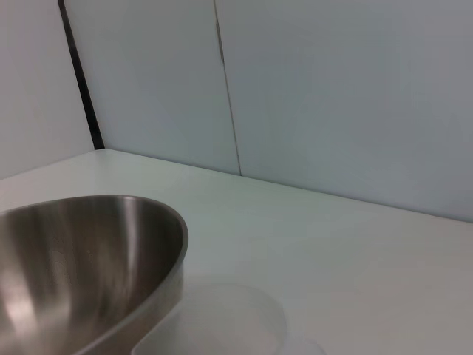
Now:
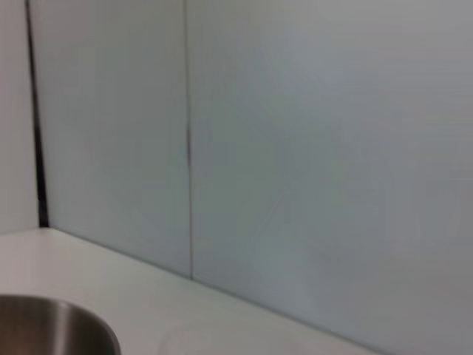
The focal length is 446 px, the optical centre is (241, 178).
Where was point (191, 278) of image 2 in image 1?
[240, 174]
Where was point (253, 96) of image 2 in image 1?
out of view
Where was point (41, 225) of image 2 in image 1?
[96, 148]
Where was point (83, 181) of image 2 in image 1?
[125, 98]
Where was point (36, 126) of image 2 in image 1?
[71, 50]
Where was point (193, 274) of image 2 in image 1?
[241, 170]
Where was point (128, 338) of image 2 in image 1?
[190, 228]
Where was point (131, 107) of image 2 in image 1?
[156, 13]
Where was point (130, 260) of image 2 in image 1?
[181, 166]
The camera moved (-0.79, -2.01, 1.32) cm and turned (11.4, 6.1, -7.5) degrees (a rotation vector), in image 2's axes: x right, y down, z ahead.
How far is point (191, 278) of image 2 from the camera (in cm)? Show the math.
Same point in image 1: (240, 174)
Lens distortion: small
With the camera's turn undone = (240, 174) rotated by (-11.4, -6.1, 7.5) degrees = (186, 261)
Disparity in y = 261 - 278 = -17 px
Pixels from centre = 261 - 178 = 83 px
Depth = (focal length * move down - pixels from centre * move ahead) / disparity = (446 * (-2.01) - 83 * 1.32) / (-17) = (-896.46 - 109.56) / (-17) = -1006.02 / (-17) = 59.2 cm
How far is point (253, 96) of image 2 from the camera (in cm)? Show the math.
Same point in image 1: out of view, so can't triangulate
Estimated depth ≈ 49.1 cm
